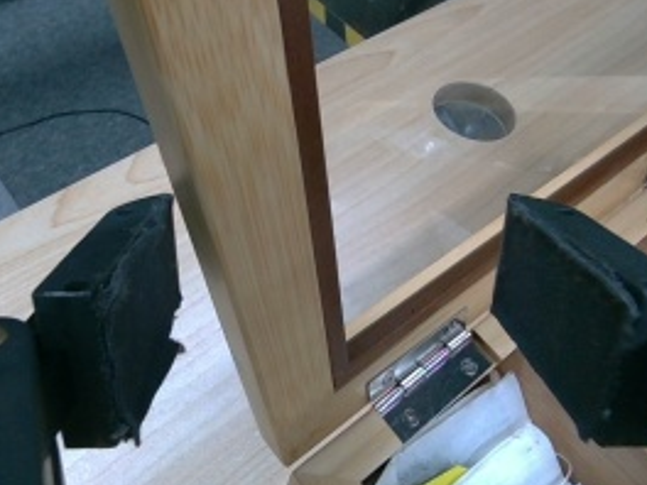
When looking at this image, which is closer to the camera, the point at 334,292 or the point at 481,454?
the point at 334,292

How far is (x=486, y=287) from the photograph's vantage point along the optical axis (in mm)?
156

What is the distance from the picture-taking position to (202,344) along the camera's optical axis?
223 mm

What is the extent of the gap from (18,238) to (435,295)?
0.20 m

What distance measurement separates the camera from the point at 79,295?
68 mm

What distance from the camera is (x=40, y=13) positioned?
52.76 inches

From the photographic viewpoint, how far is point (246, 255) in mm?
92

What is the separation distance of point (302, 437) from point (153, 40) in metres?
0.10

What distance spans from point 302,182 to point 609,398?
0.183ft

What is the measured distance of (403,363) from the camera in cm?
14.5

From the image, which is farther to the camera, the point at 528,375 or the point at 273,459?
the point at 273,459

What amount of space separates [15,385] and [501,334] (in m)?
0.13

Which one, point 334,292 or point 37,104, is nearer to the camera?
point 334,292

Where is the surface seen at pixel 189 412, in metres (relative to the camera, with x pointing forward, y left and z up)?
(0.207, 0.053, -0.067)

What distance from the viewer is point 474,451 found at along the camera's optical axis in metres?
0.16

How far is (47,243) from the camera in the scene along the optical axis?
0.24 metres

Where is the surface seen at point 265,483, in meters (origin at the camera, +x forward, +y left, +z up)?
(0.196, 0.022, -0.090)

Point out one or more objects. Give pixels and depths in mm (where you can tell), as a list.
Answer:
- lid pane [466,86]
- hinges [420,380]: 149 mm
- tea bags [493,466]: 160 mm
